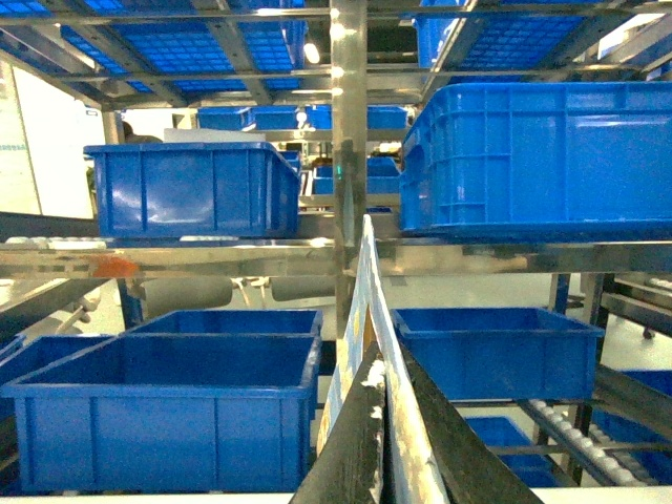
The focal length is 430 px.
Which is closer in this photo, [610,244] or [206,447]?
[610,244]

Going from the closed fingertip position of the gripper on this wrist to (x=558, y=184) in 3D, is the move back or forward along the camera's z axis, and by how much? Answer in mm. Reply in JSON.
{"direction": "forward", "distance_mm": 394}

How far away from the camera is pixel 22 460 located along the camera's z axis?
64.3cm

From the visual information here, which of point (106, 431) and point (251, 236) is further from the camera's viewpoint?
point (251, 236)

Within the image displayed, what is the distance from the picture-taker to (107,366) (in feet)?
2.933

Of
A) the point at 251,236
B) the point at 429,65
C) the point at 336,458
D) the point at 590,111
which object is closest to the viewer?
the point at 336,458

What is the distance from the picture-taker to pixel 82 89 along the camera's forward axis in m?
1.002

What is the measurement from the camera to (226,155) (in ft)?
2.518

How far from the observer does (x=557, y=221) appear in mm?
496

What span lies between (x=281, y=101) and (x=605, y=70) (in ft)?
2.526

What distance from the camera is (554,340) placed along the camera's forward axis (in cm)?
101.9

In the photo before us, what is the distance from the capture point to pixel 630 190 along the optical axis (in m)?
0.498

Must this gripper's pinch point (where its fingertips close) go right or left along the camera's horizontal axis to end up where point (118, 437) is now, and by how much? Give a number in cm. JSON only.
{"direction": "left", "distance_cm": 35.8}

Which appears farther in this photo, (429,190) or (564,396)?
(564,396)

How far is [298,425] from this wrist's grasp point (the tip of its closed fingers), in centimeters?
59.8

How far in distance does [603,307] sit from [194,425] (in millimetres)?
1135

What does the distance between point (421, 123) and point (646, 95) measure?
26.4 cm

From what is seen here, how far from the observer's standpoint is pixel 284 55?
91.1 cm

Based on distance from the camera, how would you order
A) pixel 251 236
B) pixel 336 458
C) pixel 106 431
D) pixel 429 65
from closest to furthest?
pixel 336 458
pixel 106 431
pixel 251 236
pixel 429 65

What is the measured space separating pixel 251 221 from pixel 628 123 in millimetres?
592

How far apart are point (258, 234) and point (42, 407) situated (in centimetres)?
43.2

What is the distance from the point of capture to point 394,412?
0.261 feet

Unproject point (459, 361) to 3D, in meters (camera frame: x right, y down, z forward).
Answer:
(0.275, 0.241, 1.018)

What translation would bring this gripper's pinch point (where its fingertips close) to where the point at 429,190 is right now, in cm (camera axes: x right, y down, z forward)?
(10.3, -11.8, 45.8)

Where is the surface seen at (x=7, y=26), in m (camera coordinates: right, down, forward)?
(-0.619, -0.433, 0.769)

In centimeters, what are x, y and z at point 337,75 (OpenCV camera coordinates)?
(-0.9, -20.8, 46.5)

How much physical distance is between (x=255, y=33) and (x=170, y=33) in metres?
0.165
